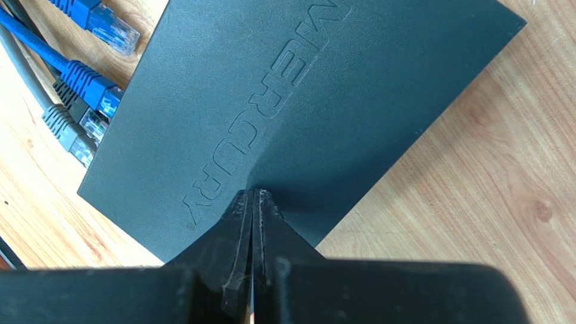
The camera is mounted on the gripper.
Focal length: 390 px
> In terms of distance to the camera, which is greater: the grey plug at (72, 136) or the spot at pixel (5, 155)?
spot at pixel (5, 155)
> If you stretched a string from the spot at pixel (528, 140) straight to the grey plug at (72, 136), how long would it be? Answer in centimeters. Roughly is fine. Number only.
19
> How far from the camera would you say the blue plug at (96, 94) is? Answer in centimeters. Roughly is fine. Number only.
16
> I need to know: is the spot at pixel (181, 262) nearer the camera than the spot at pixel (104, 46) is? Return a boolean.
True
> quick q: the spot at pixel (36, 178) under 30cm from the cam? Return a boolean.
True
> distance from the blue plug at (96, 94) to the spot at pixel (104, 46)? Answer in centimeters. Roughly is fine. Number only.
3
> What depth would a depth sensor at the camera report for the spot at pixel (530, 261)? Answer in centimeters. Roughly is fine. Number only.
16
